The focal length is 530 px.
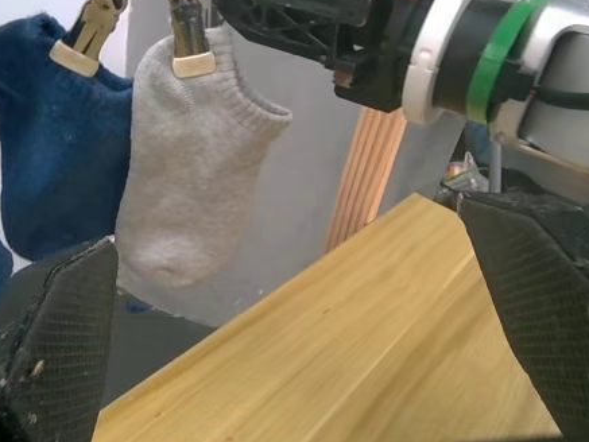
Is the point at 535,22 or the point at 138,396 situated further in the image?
the point at 138,396

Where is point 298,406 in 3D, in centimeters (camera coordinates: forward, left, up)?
(32.8, -0.2, -11.3)

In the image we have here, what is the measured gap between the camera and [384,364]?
37.8 centimetres

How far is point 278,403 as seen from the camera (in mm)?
326

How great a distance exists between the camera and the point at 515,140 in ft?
0.69

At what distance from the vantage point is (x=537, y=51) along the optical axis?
7.71 inches

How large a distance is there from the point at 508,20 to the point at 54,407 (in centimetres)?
19.8

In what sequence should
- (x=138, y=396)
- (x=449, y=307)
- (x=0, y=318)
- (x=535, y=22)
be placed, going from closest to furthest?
(x=0, y=318)
(x=535, y=22)
(x=138, y=396)
(x=449, y=307)

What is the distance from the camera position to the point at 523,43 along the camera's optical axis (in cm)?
19.9

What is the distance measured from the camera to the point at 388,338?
0.40 meters

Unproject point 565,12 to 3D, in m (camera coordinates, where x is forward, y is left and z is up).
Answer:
(0.193, -0.096, 0.074)

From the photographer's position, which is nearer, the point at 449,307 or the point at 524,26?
the point at 524,26

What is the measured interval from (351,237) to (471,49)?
0.31m

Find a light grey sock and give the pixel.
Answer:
(189, 171)

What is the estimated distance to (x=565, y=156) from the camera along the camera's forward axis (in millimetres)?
204

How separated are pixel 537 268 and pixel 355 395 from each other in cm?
28.5

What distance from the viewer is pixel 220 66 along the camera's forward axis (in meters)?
0.26
